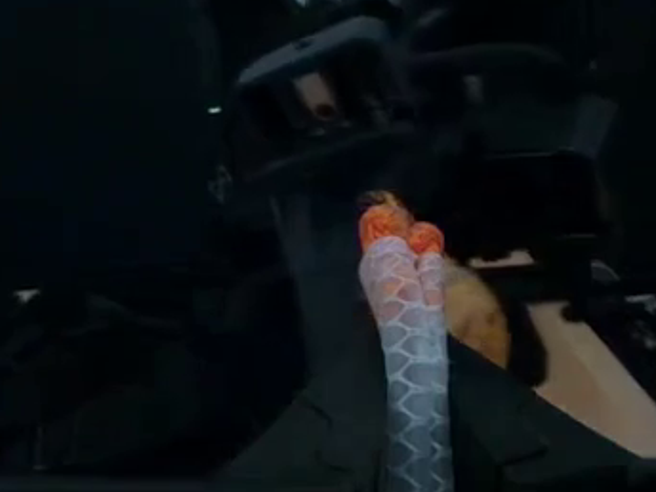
(1) Using depth, how far is the spot at (334, 161) from the spot at (513, 430)?
Options: 99 mm | 150 mm
Solution: 150 mm
(2) Find the distance between the spot at (426, 56) and the spot at (496, 100).
Options: 63 mm | 35 mm
Solution: 35 mm
(3) Say the depth of the spot at (496, 100).
Options: 29 mm | 251 mm | 122 mm | 60 mm
Solution: 251 mm
(4) which one is more distant the spot at (513, 430) or the spot at (41, 399)
Options: the spot at (513, 430) | the spot at (41, 399)
Solution: the spot at (41, 399)
(5) what's the real distance the spot at (315, 149) to the spot at (473, 370)
Options: 139 mm | 264 mm
Solution: 139 mm
(6) How far back from the lens is the spot at (315, 149)?
Options: 351 mm | 208 mm
Solution: 208 mm
